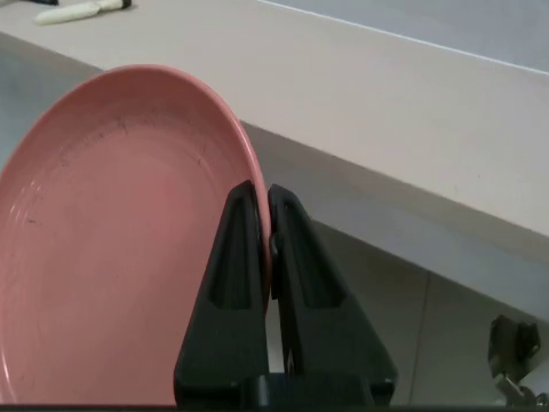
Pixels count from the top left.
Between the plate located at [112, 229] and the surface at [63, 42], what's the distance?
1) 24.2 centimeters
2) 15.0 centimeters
1
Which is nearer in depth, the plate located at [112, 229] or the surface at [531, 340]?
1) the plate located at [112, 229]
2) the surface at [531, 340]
1
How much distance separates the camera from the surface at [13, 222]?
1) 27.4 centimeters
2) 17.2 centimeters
2
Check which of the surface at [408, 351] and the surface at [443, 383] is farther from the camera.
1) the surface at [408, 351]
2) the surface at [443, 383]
1
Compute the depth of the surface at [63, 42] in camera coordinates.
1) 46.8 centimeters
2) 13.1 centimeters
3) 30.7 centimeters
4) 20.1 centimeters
3
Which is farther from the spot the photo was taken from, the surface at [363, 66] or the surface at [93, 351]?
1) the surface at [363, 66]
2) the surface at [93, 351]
1
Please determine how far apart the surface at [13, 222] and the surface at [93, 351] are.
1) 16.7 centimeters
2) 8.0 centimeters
2
